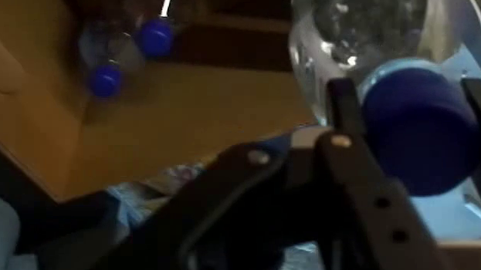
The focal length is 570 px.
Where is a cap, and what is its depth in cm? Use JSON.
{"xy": [420, 121], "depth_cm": 13.7}
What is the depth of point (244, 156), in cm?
11.9
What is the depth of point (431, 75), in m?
0.152
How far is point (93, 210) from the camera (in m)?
2.325
